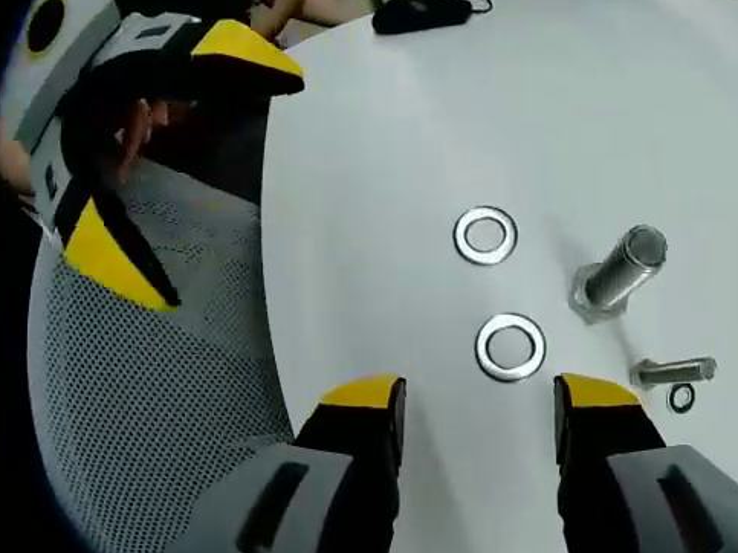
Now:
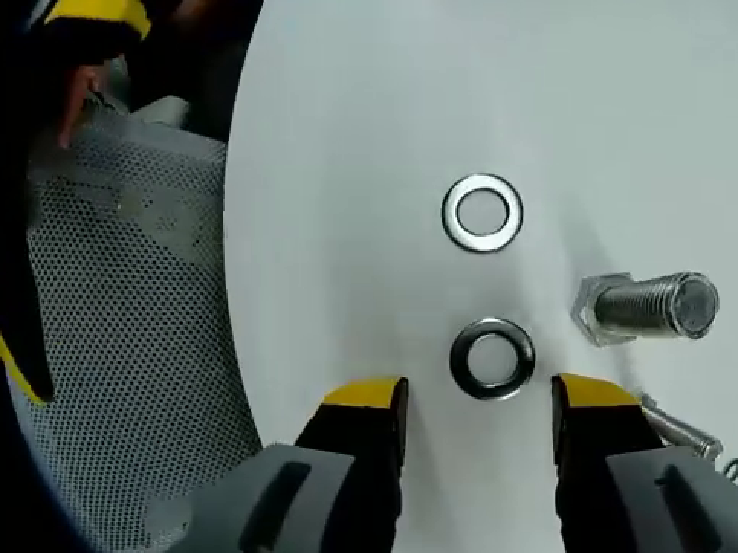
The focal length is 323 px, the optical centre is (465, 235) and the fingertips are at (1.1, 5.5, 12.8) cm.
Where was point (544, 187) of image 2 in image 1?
[533, 208]
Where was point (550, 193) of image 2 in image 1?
[539, 212]
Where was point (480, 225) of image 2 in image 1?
[485, 244]
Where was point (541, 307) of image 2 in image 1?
[543, 301]
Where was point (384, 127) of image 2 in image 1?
[398, 180]
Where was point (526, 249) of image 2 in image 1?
[524, 258]
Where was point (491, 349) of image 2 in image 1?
[507, 339]
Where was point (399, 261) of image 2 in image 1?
[423, 280]
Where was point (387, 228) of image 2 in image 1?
[410, 256]
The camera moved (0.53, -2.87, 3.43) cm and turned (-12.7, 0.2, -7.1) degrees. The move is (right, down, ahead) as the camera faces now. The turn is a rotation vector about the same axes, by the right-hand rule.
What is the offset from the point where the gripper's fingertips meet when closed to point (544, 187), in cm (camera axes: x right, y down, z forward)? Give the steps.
Match in image 1: (533, 208)
Lens distortion: small
Without the rotation = (533, 208) rotated by (12.7, -0.2, 7.1) degrees = (542, 143)
Parallax in y = 143 - 187 = -44 px
Pixels from centre = 143 - 235 = -92 px
Depth = (focal length * move down - pixels from centre * move ahead) / parallax = (323 * (-2.87) - (-92) * 3.43) / (-44) = (-927.01 - (-315.56)) / (-44) = -611.45 / (-44) = 13.9 cm
Right of the camera = (x - centre x) * depth / focal length = (544 - 465) * 13.9 / 323 = 3.4 cm
Down from the camera = (y - centre y) * depth / focal length = (187 - 235) * 13.9 / 323 = -2.1 cm
Offset = (right, down, depth) - fingertips = (3.4, -2.1, 13.9) - (1.1, 5.5, 12.8) = (2.3, -7.6, 1.1) cm
Between the fingers? no
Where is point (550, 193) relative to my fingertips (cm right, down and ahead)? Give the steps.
Match in image 1: (539, 212)
Lens distortion: small
Without the rotation = (539, 212) rotated by (12.7, -0.2, 7.1) degrees = (548, 148)
Parallax in y = 148 - 193 = -45 px
Pixels from centre = 148 - 235 = -87 px
Depth = (focal length * move down - pixels from centre * move ahead) / parallax = (323 * (-2.87) - (-87) * 3.43) / (-45) = (-927.01 - (-298.41)) / (-45) = -628.6 / (-45) = 14.0 cm
Right of the camera = (x - centre x) * depth / focal length = (550 - 465) * 14.0 / 323 = 3.7 cm
Down from the camera = (y - centre y) * depth / focal length = (193 - 235) * 14.0 / 323 = -1.8 cm
Offset = (right, down, depth) - fingertips = (3.7, -1.8, 14.0) - (1.1, 5.5, 12.8) = (2.6, -7.3, 1.2) cm
Between the fingers? no
